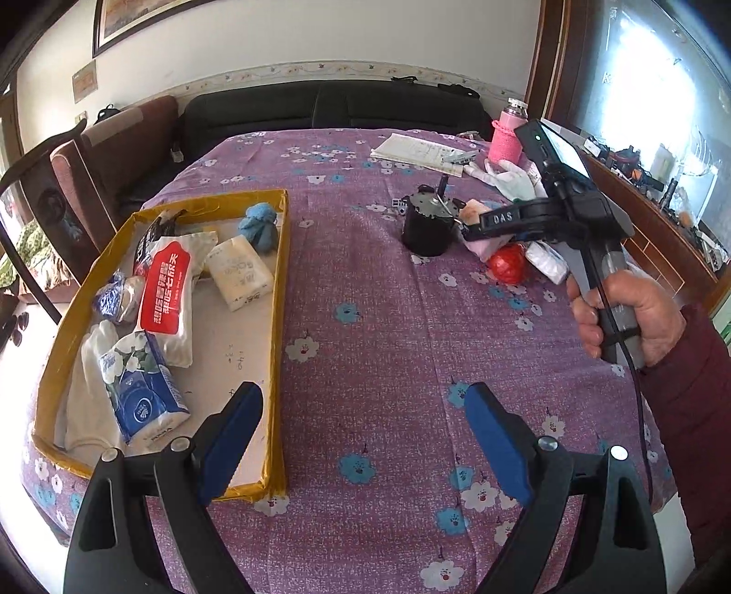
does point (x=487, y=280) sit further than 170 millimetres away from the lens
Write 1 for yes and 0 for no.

1

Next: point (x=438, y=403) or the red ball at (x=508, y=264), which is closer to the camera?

point (x=438, y=403)

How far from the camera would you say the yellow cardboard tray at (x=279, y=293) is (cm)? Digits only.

20.7

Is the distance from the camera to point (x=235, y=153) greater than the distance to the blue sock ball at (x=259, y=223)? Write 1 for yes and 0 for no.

1

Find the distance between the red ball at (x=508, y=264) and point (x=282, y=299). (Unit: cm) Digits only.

23.0

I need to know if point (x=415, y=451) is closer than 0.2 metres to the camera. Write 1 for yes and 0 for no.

1

